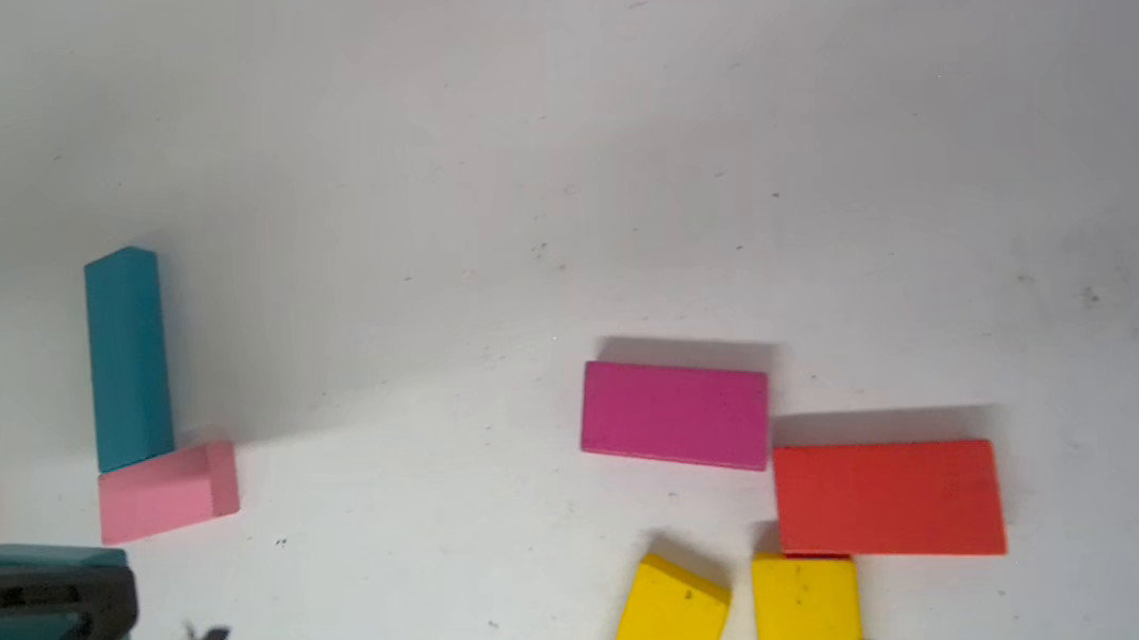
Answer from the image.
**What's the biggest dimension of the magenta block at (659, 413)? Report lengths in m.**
about 0.058m

